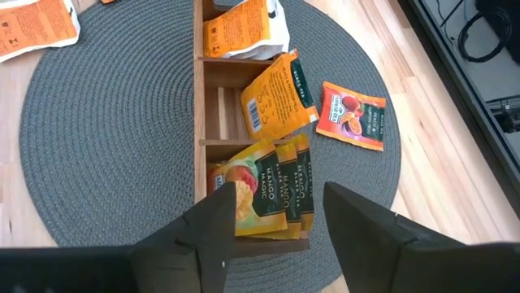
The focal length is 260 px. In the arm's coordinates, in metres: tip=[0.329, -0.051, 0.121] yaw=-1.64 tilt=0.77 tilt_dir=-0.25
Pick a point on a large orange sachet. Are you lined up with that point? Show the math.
Large orange sachet: pixel (351, 122)
Spot straight below the gripper: (253, 219)
Gap right in the image ≈ 0.113 m
Gap up in the image ≈ 0.110 m
Image right, in the arm's axes = (cos(yaw), sin(yaw)) = (cos(-1.64), sin(-1.64)) = (-0.069, -0.998)
Image up, in the arm's axes = (-sin(yaw), cos(yaw)) = (0.998, -0.069)
Move = gap right × image right + gap up × image up = 0.113 × (-0.069, -0.998) + 0.110 × (0.998, -0.069) = (0.102, -0.120) m
New position = tip + move = (0.329, -0.051) + (0.102, -0.120) = (0.431, -0.171) m
Distance to move = √(0.102² + (-0.120)²) = 0.157 m
Lined up (within 0.02 m)? 0.157 ≥ 0.02, so no
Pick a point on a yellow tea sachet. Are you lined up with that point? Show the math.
Yellow tea sachet: pixel (279, 108)
Spot straight below the gripper: (253, 219)
Gap right in the image ≈ 0.020 m
Gap up in the image ≈ 0.089 m
Image right, in the arm's axes = (cos(yaw), sin(yaw)) = (cos(-1.64), sin(-1.64)) = (-0.069, -0.998)
Image up, in the arm's axes = (-sin(yaw), cos(yaw)) = (0.998, -0.069)
Move = gap right × image right + gap up × image up = 0.020 × (-0.069, -0.998) + 0.089 × (0.998, -0.069) = (0.087, -0.026) m
New position = tip + move = (0.329, -0.051) + (0.087, -0.026) = (0.416, -0.077) m
Distance to move = √(0.087² + (-0.026)²) = 0.091 m
Lined up (within 0.02 m)? 0.091 ≥ 0.02, so no
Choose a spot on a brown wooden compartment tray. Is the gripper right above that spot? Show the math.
Brown wooden compartment tray: pixel (223, 76)
Spot straight below the gripper: (253, 219)
Gap right in the image ≈ -0.027 m
Gap up in the image ≈ 0.131 m
Image right, in the arm's axes = (cos(yaw), sin(yaw)) = (cos(-1.64), sin(-1.64)) = (-0.069, -0.998)
Image up, in the arm's axes = (-sin(yaw), cos(yaw)) = (0.998, -0.069)
Move = gap right × image right + gap up × image up = -0.027 × (-0.069, -0.998) + 0.131 × (0.998, -0.069) = (0.133, 0.018) m
New position = tip + move = (0.329, -0.051) + (0.133, 0.018) = (0.462, -0.033) m
Distance to move = √(0.133² + 0.018²) = 0.134 m
Lined up (within 0.02 m)? 0.134 ≥ 0.02, so no
